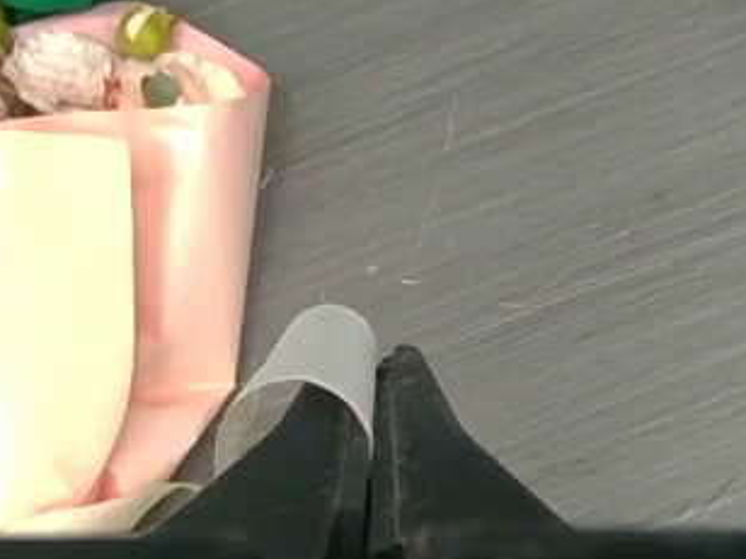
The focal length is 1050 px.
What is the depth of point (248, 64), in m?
0.510
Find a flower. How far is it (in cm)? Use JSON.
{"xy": [64, 64], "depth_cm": 47.3}
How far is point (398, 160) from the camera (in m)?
0.501
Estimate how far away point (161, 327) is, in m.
0.430
